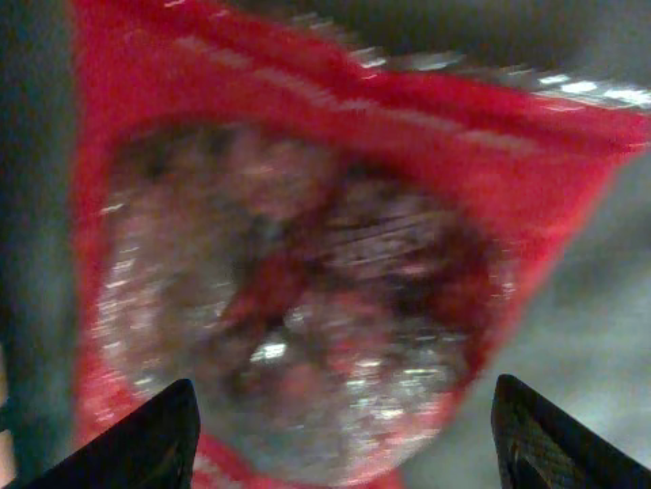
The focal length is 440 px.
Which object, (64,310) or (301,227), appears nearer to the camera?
(301,227)

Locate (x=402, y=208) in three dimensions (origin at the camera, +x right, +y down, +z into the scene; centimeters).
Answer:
(1.6, -0.8, 9.4)

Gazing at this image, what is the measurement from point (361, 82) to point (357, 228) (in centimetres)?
3.1

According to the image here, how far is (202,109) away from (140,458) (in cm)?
7.2

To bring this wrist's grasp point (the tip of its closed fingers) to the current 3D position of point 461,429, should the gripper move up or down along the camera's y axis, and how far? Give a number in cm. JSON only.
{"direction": "down", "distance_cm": 2.0}

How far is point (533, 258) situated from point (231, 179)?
7.2cm

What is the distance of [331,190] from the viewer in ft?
0.31

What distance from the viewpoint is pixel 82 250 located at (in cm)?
14.1

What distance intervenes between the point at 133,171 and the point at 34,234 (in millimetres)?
51

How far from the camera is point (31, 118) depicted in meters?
0.12

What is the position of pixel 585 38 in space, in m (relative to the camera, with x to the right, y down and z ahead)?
(0.052, -0.041, 0.085)

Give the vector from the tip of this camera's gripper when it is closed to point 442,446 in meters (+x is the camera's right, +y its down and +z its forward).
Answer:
(0.031, 0.026, 0.034)

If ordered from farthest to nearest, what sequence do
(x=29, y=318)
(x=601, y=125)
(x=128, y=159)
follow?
1. (x=29, y=318)
2. (x=128, y=159)
3. (x=601, y=125)

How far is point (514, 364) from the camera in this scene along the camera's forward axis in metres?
0.11

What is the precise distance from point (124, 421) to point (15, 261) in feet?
0.29

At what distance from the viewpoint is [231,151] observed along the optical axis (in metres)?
0.10

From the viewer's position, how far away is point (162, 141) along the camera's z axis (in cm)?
10.5

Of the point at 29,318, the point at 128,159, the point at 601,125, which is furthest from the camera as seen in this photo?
the point at 29,318

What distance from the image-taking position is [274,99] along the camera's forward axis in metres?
0.10

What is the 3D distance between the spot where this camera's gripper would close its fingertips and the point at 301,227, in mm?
39

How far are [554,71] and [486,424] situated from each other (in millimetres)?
94

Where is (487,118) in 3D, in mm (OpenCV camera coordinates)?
(33, -26, 89)

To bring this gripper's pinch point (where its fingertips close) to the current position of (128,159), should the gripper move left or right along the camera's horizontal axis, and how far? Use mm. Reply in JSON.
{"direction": "left", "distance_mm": 52}

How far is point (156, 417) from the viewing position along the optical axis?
0.08 meters

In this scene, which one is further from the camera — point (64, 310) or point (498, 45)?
point (64, 310)

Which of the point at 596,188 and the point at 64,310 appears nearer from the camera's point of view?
the point at 596,188

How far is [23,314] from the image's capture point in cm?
14.4
